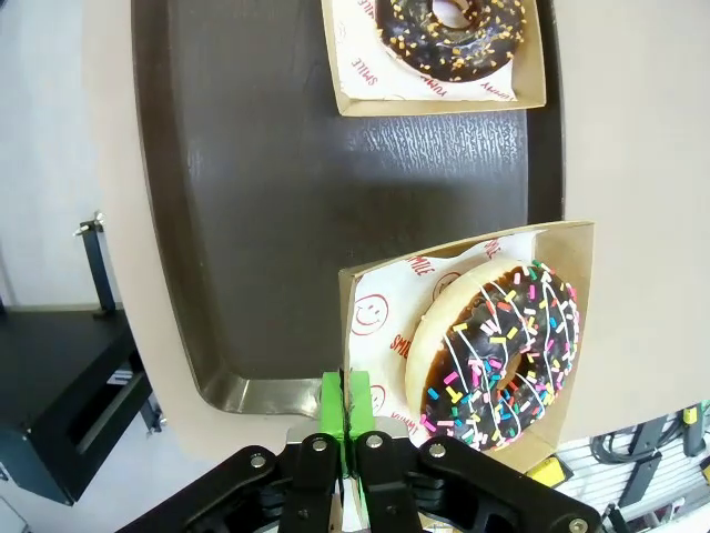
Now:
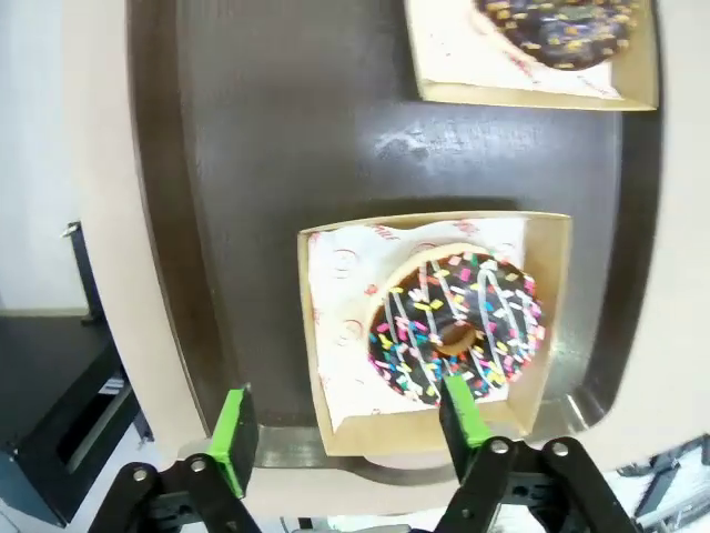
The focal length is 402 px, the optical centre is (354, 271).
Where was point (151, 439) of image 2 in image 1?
[158, 430]
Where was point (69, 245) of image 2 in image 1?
[81, 244]
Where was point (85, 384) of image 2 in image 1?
[95, 373]
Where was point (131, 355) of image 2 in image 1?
[135, 320]
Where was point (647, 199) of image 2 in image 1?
[550, 184]
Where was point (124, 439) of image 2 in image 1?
[132, 430]
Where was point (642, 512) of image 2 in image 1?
[626, 502]
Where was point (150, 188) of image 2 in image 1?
[151, 185]
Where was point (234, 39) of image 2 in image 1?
[211, 73]
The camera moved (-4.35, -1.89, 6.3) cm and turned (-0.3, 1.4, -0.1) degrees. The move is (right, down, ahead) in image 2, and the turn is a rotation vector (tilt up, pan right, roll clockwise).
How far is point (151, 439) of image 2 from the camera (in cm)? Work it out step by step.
In image 1: (158, 430)
Lens distortion: too large to triangulate
Depth ≈ 133.3 cm
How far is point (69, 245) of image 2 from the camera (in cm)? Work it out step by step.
In image 1: (81, 244)
Lens distortion: too large to triangulate
Depth ≈ 109.3 cm
